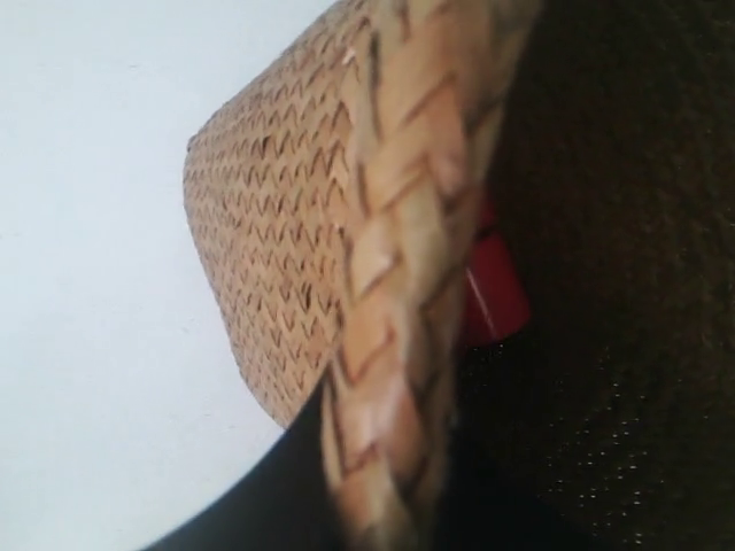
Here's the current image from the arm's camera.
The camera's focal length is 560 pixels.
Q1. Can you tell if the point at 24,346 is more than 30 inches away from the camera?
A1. nope

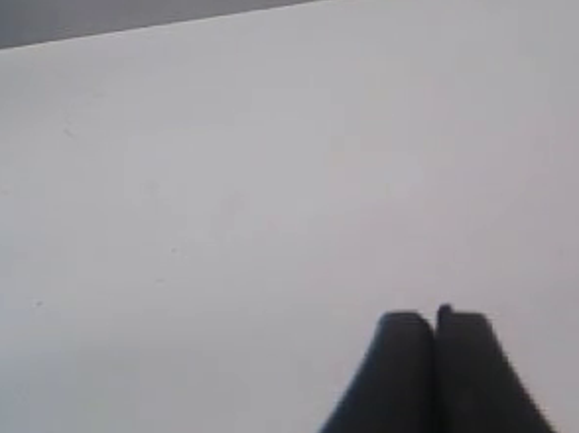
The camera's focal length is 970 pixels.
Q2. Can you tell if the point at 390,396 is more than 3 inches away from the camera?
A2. yep

